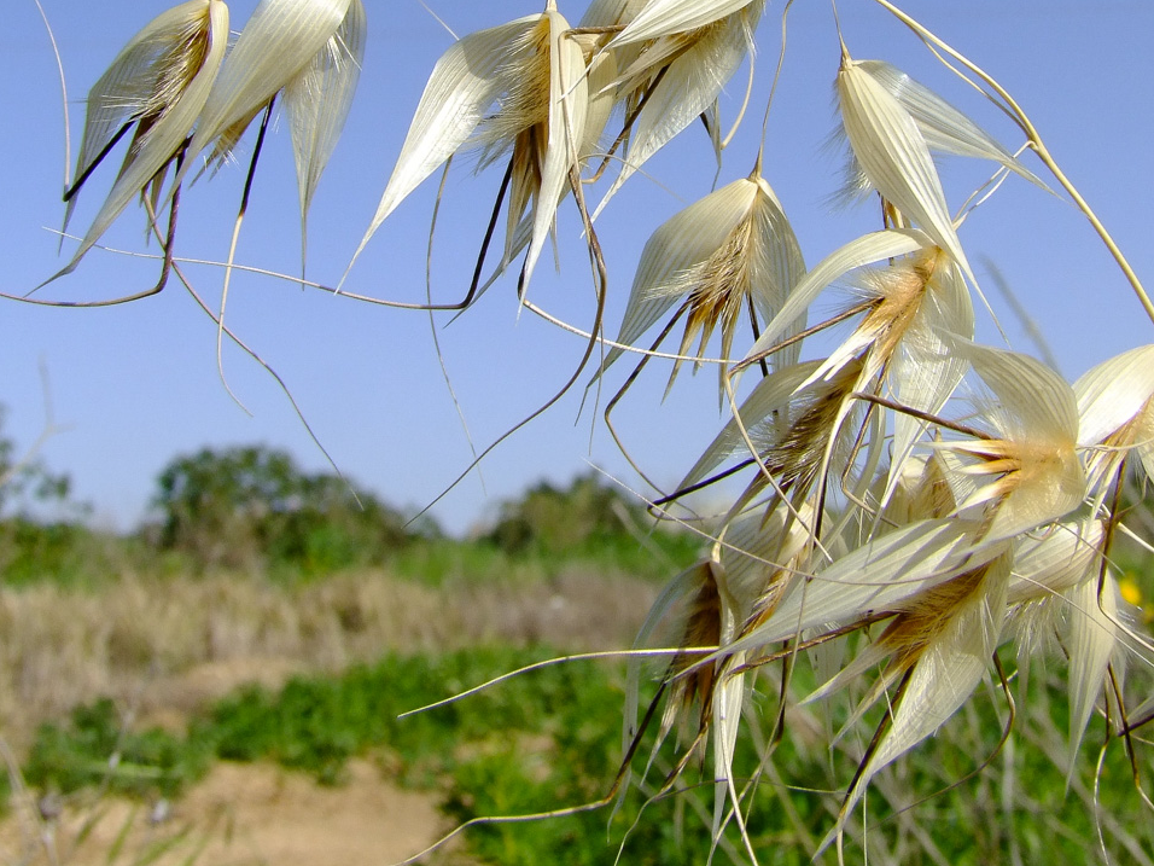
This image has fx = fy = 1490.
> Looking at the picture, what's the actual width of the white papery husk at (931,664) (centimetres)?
0.9 cm
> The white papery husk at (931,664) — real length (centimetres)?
2.8 cm
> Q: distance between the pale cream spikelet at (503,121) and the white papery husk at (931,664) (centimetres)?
5.7 cm
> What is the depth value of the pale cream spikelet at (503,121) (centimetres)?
12.5 cm
